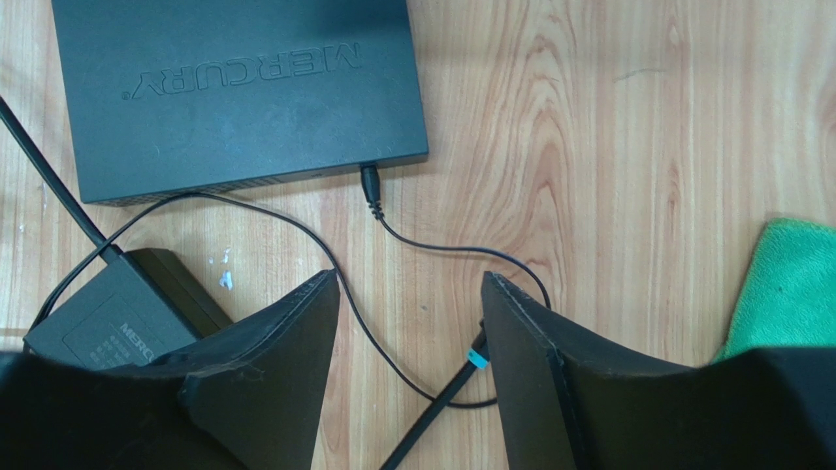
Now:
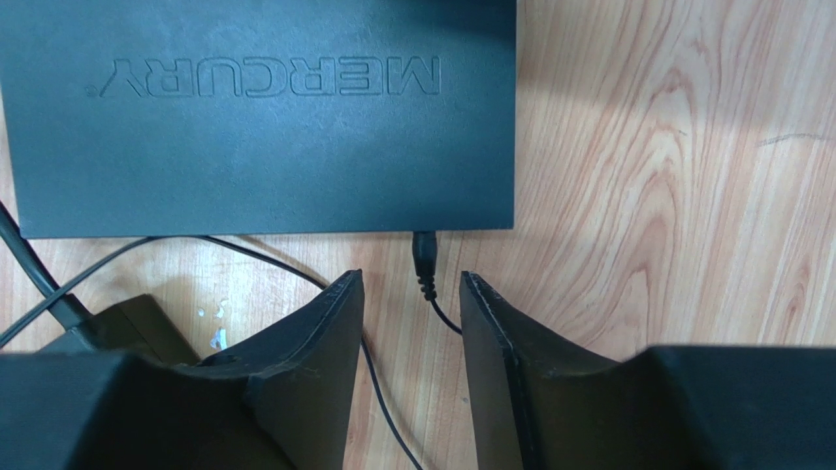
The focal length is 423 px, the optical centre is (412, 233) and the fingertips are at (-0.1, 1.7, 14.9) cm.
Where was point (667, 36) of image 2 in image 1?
[529, 14]
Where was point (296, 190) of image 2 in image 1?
[270, 145]
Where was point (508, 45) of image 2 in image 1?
[404, 28]
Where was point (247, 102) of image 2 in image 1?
[232, 89]
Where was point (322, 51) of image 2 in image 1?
[279, 49]
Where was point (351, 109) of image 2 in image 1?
[303, 85]
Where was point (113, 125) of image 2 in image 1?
[141, 116]
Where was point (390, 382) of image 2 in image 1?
[362, 302]
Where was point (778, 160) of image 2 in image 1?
[632, 90]
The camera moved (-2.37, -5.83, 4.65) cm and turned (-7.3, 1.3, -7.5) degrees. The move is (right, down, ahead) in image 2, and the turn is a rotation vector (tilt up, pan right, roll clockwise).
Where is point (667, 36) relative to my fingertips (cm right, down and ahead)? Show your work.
Same point in image 1: (529, 14)
Lens distortion: small
Corrected for the turn = (529, 14) rotated by (7.3, -1.3, 7.5) degrees = (560, -39)
Parallax in x = 560 - 667 = -107 px
Pixels from centre = 560 - 412 = 148 px
Depth = (focal length × move right - pixels from centre × move ahead) / parallax = (423 × (-2.37) - 148 × 4.65) / (-107) = (-1002.51 - 688.2) / (-107) = -1690.71 / (-107) = 15.8 cm
Right of the camera ≈ 9.6 cm
Down from the camera ≈ -7.5 cm
Offset = (right, down, depth) - fingertips = (9.6, -7.5, 15.8) - (-0.1, 1.7, 14.9) = (9.7, -9.2, 0.9) cm
Between the fingers? no
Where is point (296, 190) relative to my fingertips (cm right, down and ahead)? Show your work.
Same point in image 1: (270, 145)
Lens distortion: small
Corrected for the turn = (270, 145) rotated by (7.3, -1.3, 7.5) degrees = (270, 67)
Parallax in y = 67 - 190 = -123 px
Pixels from centre = 67 - 233 = -166 px
Depth = (focal length × move down - pixels from centre × move ahead) / parallax = (423 × (-5.83) - (-166) × 4.65) / (-123) = (-2466.09 - (-771.9)) / (-123) = -1694.19 / (-123) = 13.8 cm
Right of the camera = (x - centre x) × depth / focal length = (296 - 412) × 13.8 / 423 = -3.8 cm
Down from the camera = (y - centre y) × depth / focal length = (190 - 233) × 13.8 / 423 = -1.4 cm
Offset = (right, down, depth) - fingertips = (-3.8, -1.4, 13.8) - (-0.1, 1.7, 14.9) = (-3.7, -3.1, -1.1) cm
Between the fingers? no
